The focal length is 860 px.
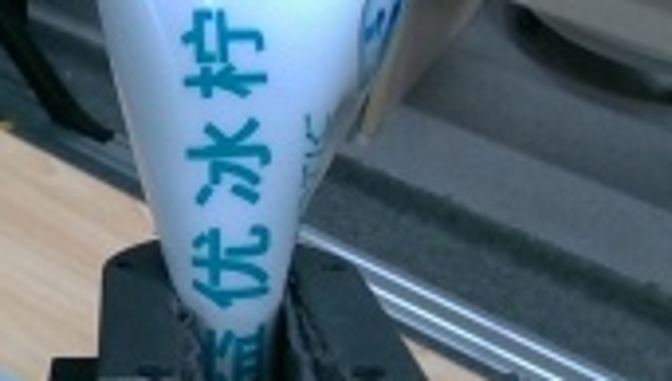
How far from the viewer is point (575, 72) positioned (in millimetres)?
1892

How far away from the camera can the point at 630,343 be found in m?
1.35

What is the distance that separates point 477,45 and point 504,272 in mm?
661

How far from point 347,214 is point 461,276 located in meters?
0.21

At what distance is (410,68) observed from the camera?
66.03 inches

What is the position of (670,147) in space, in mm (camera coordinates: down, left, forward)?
(-74, -596, 1745)

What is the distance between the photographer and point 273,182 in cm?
8.8

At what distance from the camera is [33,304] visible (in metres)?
0.43

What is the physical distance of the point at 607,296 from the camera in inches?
55.71

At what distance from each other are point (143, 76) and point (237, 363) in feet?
0.10

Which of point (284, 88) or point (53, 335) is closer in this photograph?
point (284, 88)

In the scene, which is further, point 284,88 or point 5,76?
point 5,76

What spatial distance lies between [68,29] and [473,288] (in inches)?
38.45

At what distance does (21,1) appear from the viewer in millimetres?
1451

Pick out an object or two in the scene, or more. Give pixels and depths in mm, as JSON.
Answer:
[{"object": "toothpaste tube", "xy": [261, 64], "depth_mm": 86}]

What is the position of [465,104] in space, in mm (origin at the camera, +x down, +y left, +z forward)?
(-162, -236, 1741)

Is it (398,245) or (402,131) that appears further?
(402,131)

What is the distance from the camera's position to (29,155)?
514 mm
